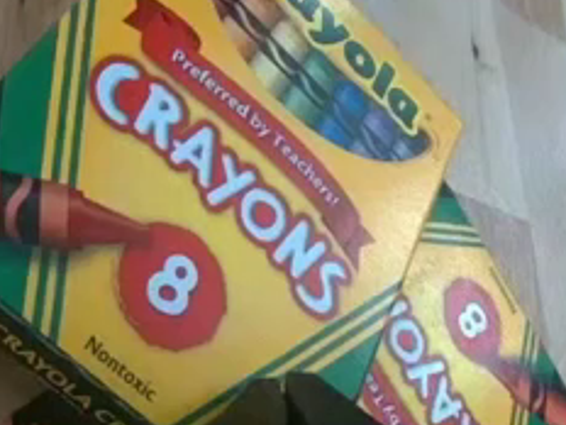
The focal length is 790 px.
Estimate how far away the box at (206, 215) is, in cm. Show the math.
True span ≈ 7.2 cm
Endpoints: (35, 48), (365, 370)
Span in pixels = √((365 − 35)² + (370 − 48)²) = 461 px
Depth = focal length × true span ÷ span in pixels = 790 × 7.2 ÷ 461 = 12.3 cm
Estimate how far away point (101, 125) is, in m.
0.114
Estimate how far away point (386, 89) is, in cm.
15.2
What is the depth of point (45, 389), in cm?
10.9
